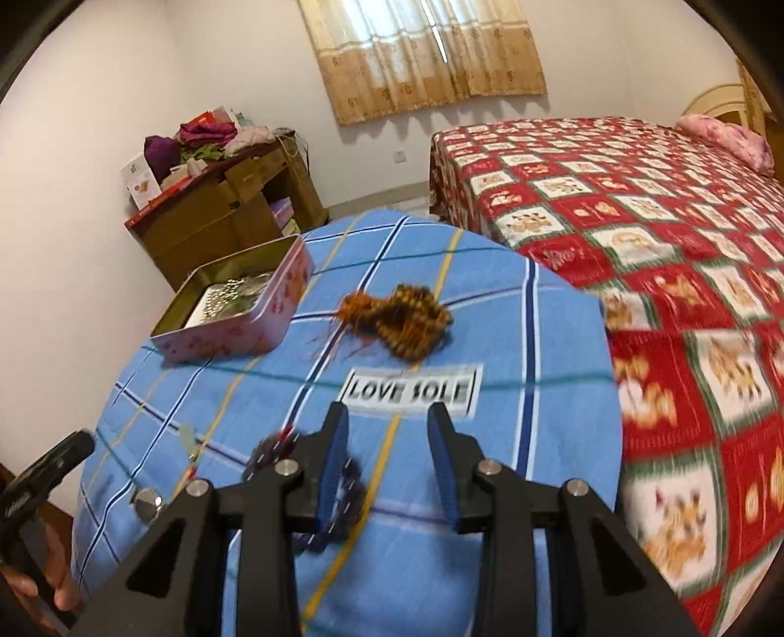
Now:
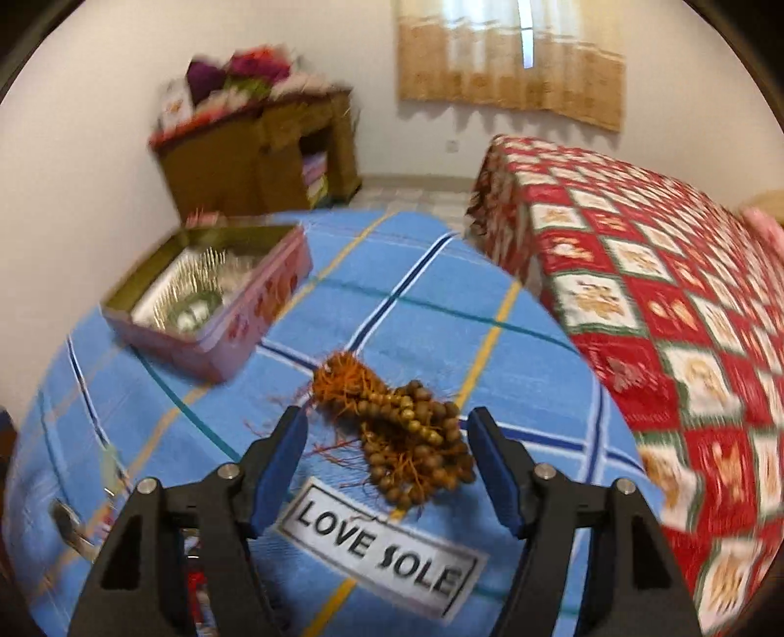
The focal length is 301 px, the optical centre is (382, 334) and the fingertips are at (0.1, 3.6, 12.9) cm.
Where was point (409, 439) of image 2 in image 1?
[406, 314]
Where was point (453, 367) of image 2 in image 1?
[426, 281]
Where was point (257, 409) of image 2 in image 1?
[304, 349]
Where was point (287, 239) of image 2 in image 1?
[293, 245]
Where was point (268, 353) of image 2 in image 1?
[300, 320]
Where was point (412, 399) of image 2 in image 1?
[401, 290]
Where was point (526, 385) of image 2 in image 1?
[477, 274]
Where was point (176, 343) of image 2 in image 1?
[233, 325]
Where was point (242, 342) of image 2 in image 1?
[281, 315]
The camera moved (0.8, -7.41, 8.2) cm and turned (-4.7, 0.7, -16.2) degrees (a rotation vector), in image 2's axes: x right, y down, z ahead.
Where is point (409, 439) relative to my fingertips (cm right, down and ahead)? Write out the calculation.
Match in image 1: (406, 314)
Lens distortion: small
With the camera's turn undone = (406, 314) rotated by (4.7, -0.7, 16.2) degrees = (411, 296)
Disparity in y = 296 - 439 = -143 px
Pixels from centre = 296 - 334 = -38 px
Depth = (focal length * move down - pixels from centre * move ahead) / disparity = (301 * (-7.41) - (-38) * 8.2) / (-143) = (-2230.41 - (-311.6)) / (-143) = -1918.81 / (-143) = 13.4 cm
Right of the camera ~ 1.3 cm
Down from the camera ~ 4.9 cm
From the fingertips = (right, down, depth) - fingertips = (1.3, 4.9, 13.4) - (0.1, 3.6, 12.9) = (1.2, 1.3, 0.5) cm
Between the fingers? maybe
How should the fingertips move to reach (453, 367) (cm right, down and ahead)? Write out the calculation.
Match in image 1: (426, 281)
Lens distortion: small
With the camera's turn undone = (426, 281) rotated by (4.7, -0.7, 16.2) degrees = (440, 270)
Disparity in y = 270 - 367 = -97 px
Pixels from centre = 270 - 334 = -64 px
Depth = (focal length * move down - pixels from centre * move ahead) / disparity = (301 * (-7.41) - (-64) * 8.2) / (-97) = (-2230.41 - (-524.8)) / (-97) = -1705.61 / (-97) = 17.6 cm
Right of the camera = (x - centre x) * depth / focal length = (453 - 382) * 17.6 / 301 = 4.2 cm
Down from the camera = (y - centre y) * depth / focal length = (367 - 334) * 17.6 / 301 = 1.9 cm
From the fingertips = (right, down, depth) - fingertips = (4.2, 1.9, 17.6) - (0.1, 3.6, 12.9) = (4.1, -1.7, 4.7) cm
Between the fingers? no
